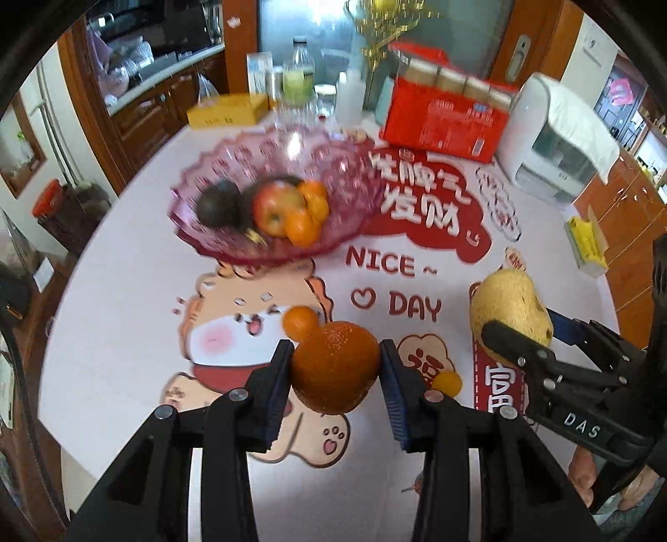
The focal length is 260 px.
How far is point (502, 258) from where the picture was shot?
0.359m

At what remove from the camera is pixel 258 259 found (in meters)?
0.235

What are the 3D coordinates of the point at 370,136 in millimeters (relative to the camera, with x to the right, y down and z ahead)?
(84, -317, 488)

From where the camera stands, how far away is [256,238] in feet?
0.996

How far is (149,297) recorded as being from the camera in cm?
27.6

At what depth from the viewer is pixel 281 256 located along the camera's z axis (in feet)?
0.785

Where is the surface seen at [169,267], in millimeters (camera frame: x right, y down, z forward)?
(-222, -21, 299)

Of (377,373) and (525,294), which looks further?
(525,294)

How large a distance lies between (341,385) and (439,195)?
413mm

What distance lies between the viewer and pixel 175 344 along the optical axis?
9.97 inches

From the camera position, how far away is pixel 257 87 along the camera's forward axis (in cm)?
50.0

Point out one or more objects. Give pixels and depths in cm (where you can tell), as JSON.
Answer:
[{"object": "apple", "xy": [277, 207], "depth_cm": 28.6}, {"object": "avocado", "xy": [219, 202], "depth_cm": 26.3}, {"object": "red carton", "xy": [442, 121], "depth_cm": 40.7}, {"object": "pink glass bowl", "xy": [334, 167]}, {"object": "yellow box", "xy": [227, 109], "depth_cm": 44.2}, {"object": "white appliance", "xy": [555, 138]}]

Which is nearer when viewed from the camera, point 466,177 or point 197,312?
point 197,312

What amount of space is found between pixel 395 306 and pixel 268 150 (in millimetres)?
311

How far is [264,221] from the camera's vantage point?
0.295 m

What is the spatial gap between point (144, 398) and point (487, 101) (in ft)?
2.504

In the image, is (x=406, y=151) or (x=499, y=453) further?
(x=406, y=151)

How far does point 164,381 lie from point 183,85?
5.807 ft
